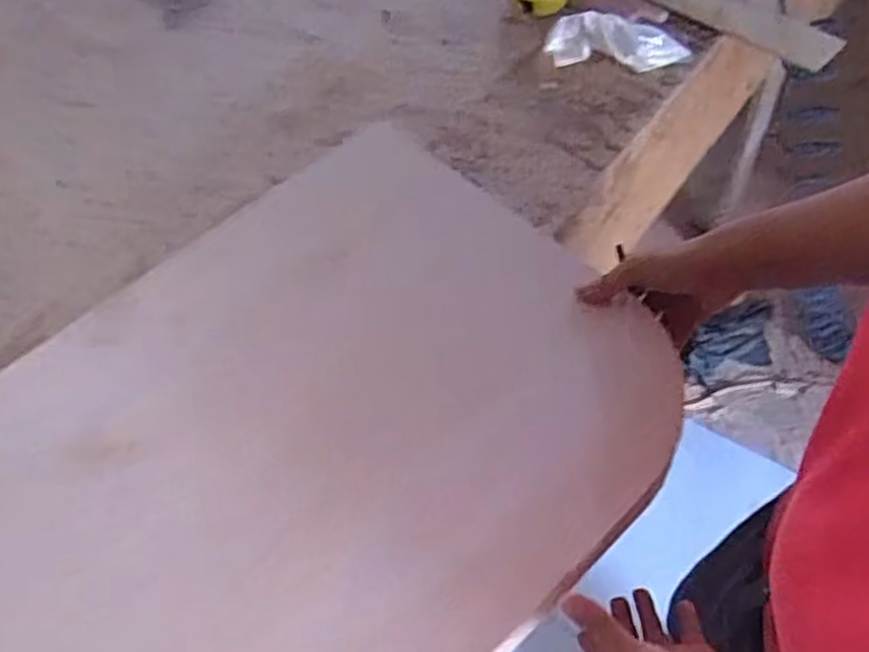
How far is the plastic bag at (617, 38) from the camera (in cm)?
98.3
